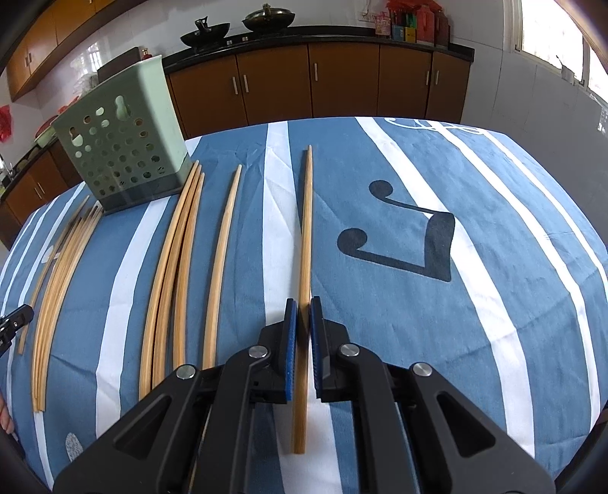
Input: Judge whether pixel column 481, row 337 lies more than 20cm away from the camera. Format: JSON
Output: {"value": false}
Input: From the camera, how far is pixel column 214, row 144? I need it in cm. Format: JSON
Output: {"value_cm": 28.7}
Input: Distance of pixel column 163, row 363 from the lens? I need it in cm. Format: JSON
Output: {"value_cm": 11.0}
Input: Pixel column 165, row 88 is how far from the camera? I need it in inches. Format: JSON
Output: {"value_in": 6.4}
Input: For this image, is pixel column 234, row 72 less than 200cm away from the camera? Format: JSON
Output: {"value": true}
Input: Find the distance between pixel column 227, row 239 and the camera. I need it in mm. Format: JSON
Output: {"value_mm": 169}
